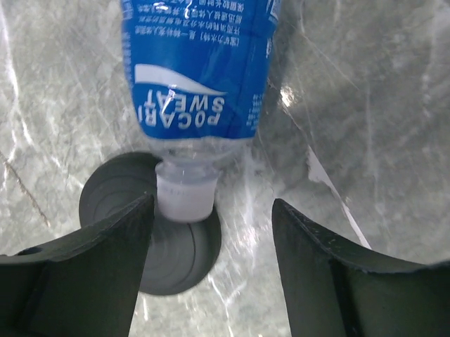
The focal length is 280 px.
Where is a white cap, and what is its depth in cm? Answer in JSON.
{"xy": [188, 201], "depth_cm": 13.5}
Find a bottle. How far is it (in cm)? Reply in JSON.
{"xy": [197, 55], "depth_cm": 9.7}
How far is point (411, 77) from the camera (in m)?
0.127
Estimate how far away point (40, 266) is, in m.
0.058
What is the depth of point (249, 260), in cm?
18.7
